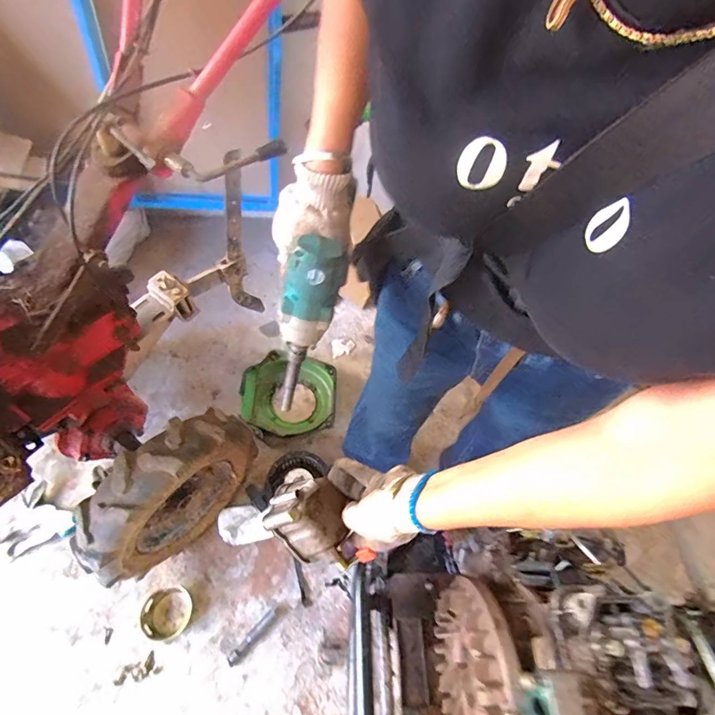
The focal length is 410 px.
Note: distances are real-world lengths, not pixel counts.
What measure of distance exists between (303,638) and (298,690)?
0.090m

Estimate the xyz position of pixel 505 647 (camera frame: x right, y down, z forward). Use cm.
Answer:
(16.6, 32.5, 46.4)

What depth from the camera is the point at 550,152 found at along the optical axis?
18.0cm

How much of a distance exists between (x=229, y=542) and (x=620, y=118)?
109.6 centimetres

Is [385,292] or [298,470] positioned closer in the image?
[385,292]

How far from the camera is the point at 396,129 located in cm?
22.5

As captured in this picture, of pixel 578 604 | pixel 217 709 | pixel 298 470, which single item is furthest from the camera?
pixel 298 470

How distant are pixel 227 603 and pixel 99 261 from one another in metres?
0.785

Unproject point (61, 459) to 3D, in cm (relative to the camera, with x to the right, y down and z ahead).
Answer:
(-77.0, 26.6, 106.8)

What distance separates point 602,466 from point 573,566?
0.322 metres

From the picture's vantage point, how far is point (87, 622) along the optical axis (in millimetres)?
897

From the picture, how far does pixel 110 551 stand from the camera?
2.339 feet

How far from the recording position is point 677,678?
0.375 meters

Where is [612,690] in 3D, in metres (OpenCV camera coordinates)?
(0.234, 0.305, 0.380)

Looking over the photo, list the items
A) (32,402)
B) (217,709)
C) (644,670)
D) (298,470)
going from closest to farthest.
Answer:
(644,670), (32,402), (217,709), (298,470)

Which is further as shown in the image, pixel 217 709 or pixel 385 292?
pixel 217 709

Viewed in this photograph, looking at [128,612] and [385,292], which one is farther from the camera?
[128,612]

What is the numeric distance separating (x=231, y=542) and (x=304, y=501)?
26.31 inches

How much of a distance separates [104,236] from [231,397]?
2.230 ft

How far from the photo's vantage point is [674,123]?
0.147 m

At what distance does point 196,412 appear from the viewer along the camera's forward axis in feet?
3.943

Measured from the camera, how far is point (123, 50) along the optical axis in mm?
639

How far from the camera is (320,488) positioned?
482 millimetres
